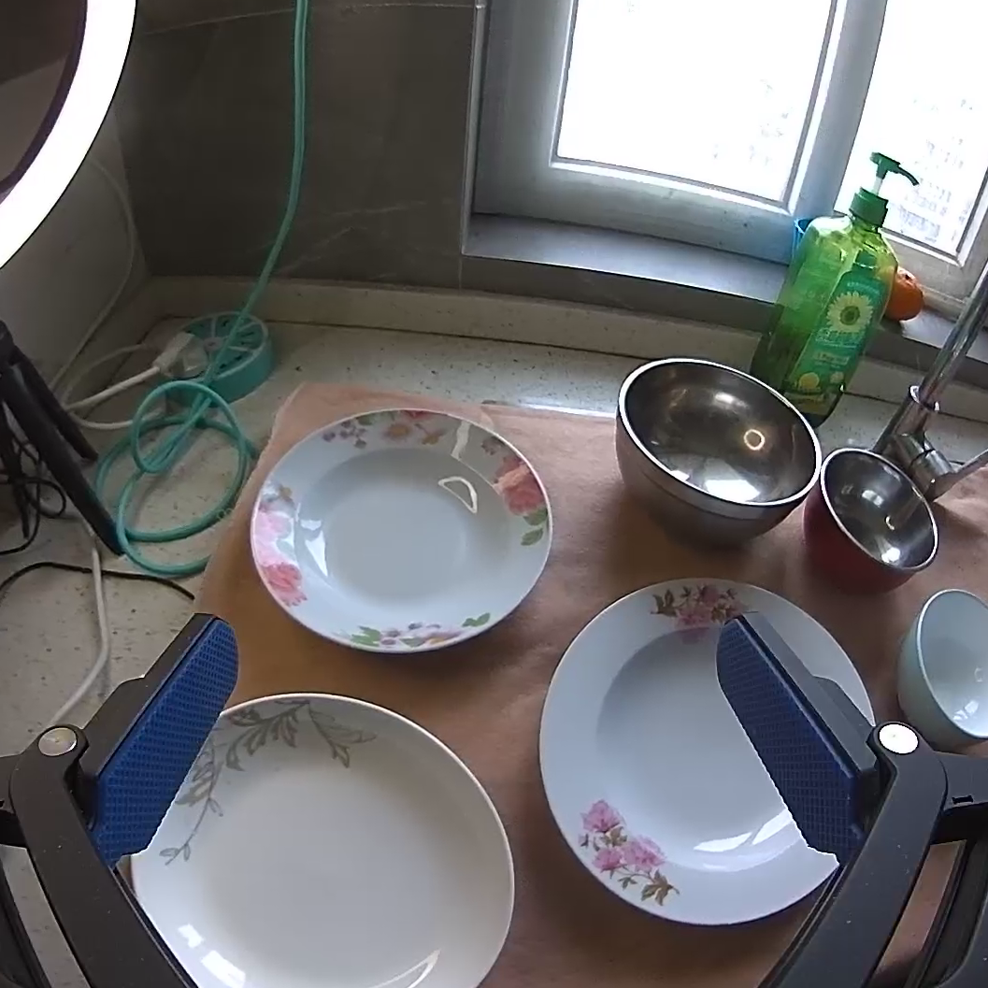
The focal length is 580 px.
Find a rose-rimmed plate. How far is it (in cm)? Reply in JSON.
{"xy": [397, 531], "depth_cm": 36.1}
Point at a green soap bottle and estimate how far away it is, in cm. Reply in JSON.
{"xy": [839, 278], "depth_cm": 40.0}
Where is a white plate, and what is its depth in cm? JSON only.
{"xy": [667, 805], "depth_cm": 24.3}
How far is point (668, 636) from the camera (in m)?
0.303
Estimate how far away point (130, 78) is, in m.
0.391
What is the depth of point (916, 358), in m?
0.537
